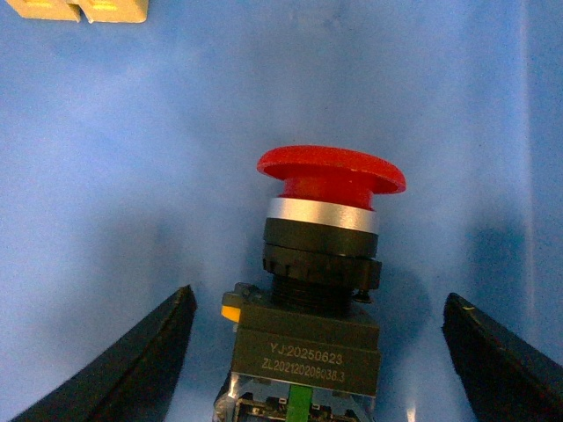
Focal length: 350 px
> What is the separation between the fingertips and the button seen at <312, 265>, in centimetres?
Looks like 2.7 centimetres.
